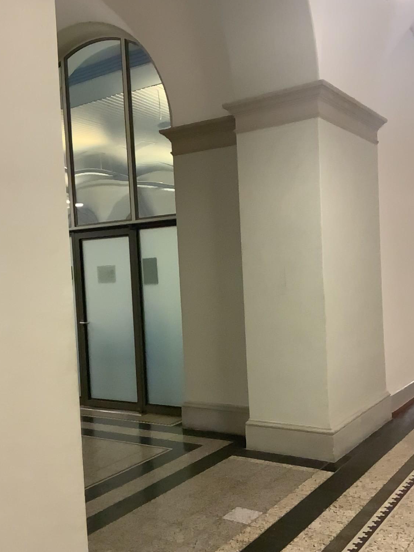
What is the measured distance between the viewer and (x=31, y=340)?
2219 mm

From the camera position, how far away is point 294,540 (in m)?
3.26

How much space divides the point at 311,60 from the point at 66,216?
9.73 ft

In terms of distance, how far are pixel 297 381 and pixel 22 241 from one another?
312 cm

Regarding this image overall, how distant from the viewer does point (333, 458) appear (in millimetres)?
4562

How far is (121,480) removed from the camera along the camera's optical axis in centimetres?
437

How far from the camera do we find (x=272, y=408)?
4.94 metres

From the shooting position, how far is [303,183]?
468 centimetres

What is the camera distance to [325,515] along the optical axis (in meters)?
3.56

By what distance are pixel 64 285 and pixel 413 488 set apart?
9.44 feet

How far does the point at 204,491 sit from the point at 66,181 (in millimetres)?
2603

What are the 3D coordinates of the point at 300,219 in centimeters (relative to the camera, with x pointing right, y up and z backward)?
(75, 45, -471)

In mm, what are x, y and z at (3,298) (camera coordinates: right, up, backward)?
(-730, -83, -2120)

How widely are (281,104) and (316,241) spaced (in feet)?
3.84

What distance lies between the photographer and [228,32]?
4.95m

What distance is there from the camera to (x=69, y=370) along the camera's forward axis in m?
2.38

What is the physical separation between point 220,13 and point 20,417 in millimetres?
3925

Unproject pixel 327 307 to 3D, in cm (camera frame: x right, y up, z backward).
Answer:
(98, -25, -470)
